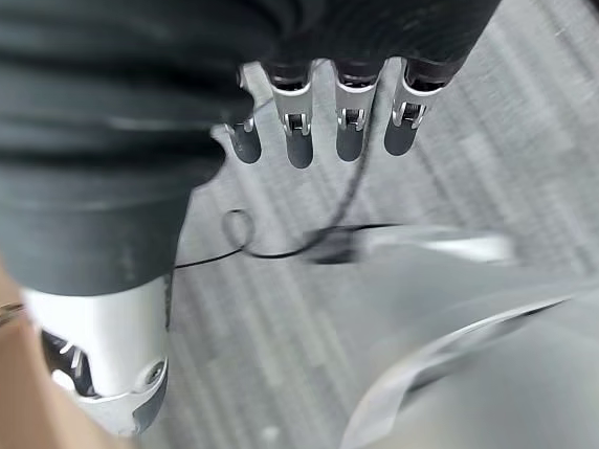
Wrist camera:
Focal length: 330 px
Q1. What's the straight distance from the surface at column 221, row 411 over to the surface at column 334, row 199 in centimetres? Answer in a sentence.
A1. The Euclidean distance from the surface at column 221, row 411 to the surface at column 334, row 199 measures 50.6 cm.

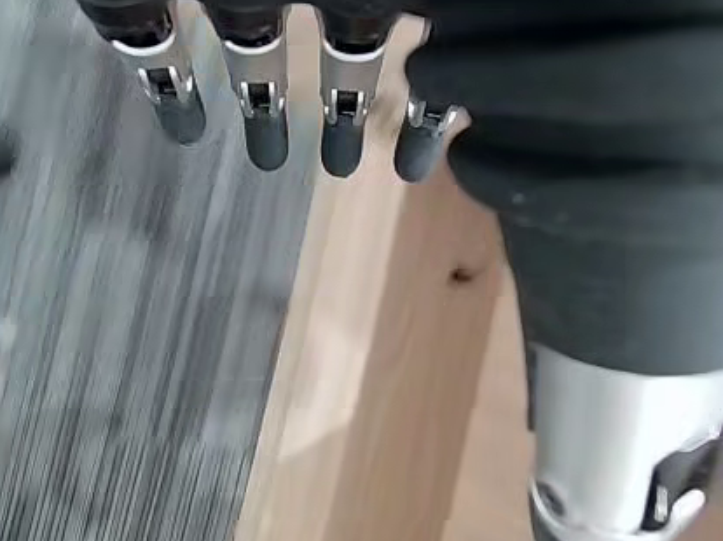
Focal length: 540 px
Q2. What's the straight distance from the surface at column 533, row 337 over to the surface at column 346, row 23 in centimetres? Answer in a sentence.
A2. The Euclidean distance from the surface at column 533, row 337 to the surface at column 346, row 23 measures 8.0 cm.

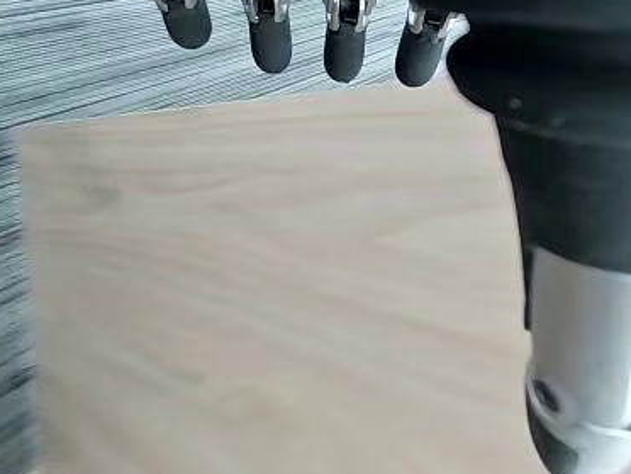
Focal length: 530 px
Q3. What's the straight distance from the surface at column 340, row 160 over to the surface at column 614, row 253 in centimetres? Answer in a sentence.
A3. The Euclidean distance from the surface at column 340, row 160 to the surface at column 614, row 253 measures 19.8 cm.

